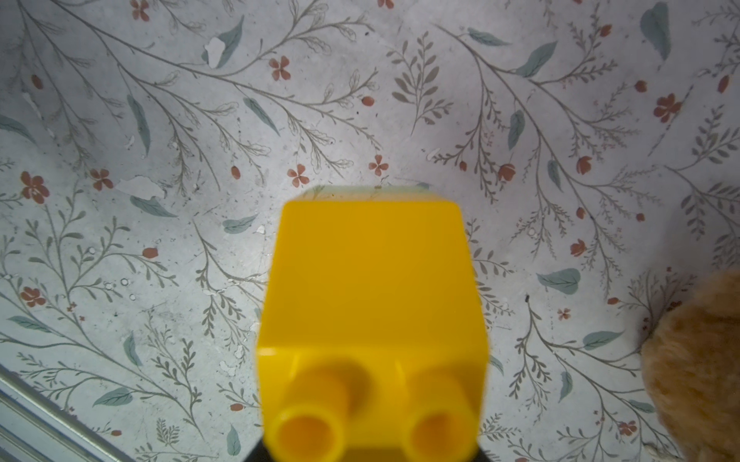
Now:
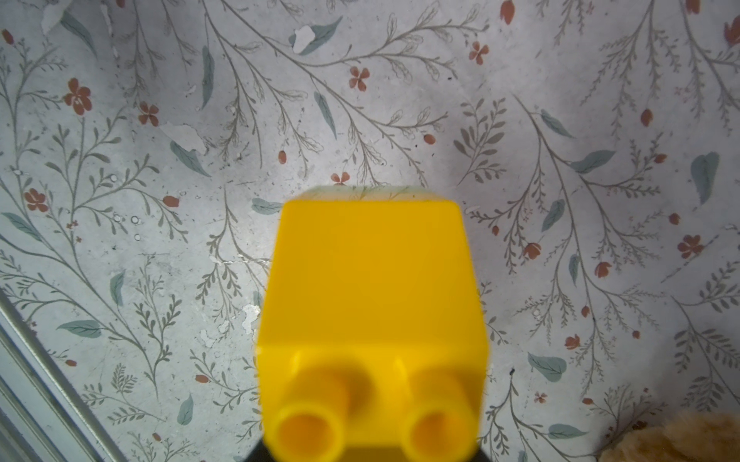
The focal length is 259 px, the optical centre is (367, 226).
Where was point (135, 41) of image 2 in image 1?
[64, 115]
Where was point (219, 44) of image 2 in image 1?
[140, 88]
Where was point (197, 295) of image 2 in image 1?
[204, 331]
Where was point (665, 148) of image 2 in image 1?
[607, 17]
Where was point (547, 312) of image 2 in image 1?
[542, 228]
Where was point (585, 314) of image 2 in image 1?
[581, 216]
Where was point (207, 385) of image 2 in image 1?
[244, 411]
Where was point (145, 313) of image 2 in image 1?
[164, 364]
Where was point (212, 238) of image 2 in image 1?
[199, 273]
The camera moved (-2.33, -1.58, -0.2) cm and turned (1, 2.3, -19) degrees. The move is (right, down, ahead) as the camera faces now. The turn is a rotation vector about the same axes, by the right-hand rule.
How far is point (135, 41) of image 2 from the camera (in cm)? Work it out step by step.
Same point in image 1: (64, 115)
Lens distortion: small, but non-square pixels can throw off triangulation
Depth ≈ 16.4 cm
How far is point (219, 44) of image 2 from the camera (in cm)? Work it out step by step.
Same point in image 1: (140, 88)
Lens distortion: small, but non-square pixels can throw off triangulation
Depth ≈ 16.4 cm
